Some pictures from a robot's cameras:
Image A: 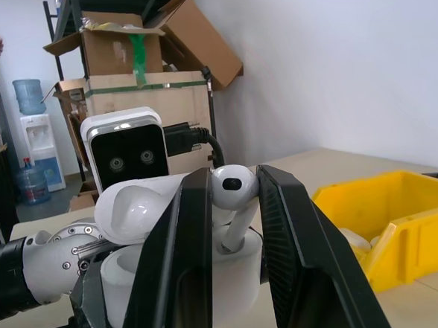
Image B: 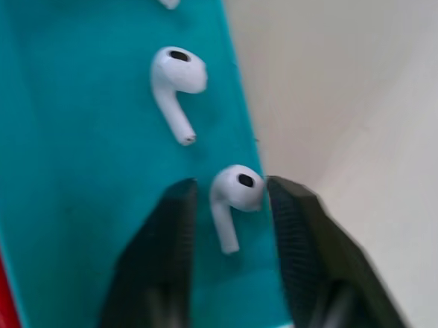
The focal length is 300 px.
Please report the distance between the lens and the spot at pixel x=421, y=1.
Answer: around 12 cm
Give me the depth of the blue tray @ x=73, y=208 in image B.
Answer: around 10 cm
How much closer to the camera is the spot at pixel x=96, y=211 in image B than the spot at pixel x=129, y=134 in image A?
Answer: 7 cm
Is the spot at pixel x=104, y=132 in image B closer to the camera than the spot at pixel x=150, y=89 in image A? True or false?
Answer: true
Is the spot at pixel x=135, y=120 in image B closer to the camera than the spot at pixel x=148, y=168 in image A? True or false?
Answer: true
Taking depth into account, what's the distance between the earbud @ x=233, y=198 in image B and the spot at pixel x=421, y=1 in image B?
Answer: around 12 cm
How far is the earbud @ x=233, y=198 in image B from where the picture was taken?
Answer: around 9 cm
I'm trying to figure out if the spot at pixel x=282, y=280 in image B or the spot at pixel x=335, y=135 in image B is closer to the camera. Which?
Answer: the spot at pixel x=282, y=280 in image B
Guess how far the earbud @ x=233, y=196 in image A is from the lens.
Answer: around 9 cm
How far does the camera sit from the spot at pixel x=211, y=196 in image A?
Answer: around 9 cm
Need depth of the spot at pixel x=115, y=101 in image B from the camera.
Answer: around 10 cm
